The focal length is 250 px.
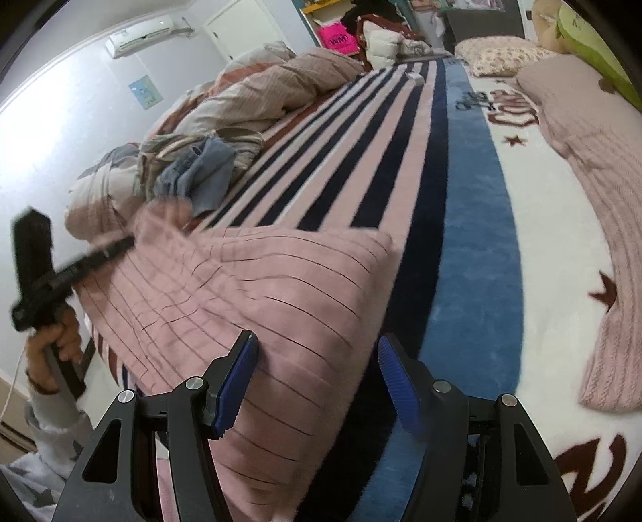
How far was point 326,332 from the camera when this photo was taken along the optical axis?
134mm

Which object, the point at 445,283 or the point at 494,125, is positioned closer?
the point at 445,283

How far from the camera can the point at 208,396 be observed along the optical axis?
70 millimetres

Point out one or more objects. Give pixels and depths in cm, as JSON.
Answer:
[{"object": "pink checked pants", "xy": [257, 289], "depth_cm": 16.0}, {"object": "bunched duvet", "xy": [273, 92], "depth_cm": 62.6}, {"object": "striped blanket", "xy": [361, 161], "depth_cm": 32.3}]

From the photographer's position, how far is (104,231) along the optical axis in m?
0.530

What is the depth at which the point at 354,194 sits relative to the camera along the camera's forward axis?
0.277 meters

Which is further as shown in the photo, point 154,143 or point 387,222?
point 154,143

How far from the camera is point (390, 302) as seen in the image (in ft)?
0.570

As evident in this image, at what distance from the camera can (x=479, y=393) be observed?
0.351ft

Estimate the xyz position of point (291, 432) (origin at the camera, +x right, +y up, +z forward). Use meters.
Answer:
(-0.012, -0.083, 0.109)

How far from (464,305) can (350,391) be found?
0.096m

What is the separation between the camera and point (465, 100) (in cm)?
33.7

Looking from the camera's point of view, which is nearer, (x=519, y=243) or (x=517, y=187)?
(x=519, y=243)

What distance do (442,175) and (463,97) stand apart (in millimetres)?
327

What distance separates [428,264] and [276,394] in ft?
0.469

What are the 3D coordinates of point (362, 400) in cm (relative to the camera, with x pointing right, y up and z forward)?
(2.9, -8.0, 13.8)

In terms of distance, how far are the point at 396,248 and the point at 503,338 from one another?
0.116m

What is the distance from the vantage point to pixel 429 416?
0.062m
